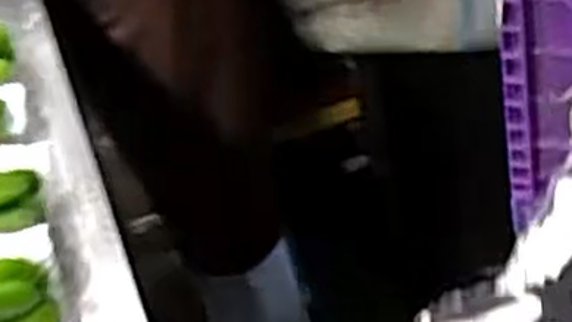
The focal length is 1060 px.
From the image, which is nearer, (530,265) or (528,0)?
(530,265)

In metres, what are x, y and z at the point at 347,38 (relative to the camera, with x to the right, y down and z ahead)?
(0.085, -0.168, 1.470)

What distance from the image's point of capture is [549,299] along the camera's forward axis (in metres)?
0.38

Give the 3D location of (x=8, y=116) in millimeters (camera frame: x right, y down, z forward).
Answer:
(-251, -40, 950)

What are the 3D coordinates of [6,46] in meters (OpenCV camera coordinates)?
(-0.271, -0.111, 1.017)

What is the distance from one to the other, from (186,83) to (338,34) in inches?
8.78

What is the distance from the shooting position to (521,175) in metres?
0.71

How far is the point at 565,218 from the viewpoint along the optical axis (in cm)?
39.9

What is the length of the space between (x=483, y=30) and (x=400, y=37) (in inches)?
4.38

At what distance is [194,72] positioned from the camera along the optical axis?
55.23 inches

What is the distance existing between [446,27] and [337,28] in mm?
149

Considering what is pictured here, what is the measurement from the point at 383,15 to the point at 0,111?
26.78 inches

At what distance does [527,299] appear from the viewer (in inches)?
15.02

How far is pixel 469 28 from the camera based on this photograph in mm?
1463

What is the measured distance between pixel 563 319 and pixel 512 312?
18mm

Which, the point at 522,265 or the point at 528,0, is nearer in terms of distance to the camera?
the point at 522,265

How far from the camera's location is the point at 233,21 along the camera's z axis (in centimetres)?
137.7

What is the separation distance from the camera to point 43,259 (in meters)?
0.76

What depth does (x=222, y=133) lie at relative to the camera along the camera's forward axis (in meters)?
1.52

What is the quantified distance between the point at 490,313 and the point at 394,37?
110.9 cm
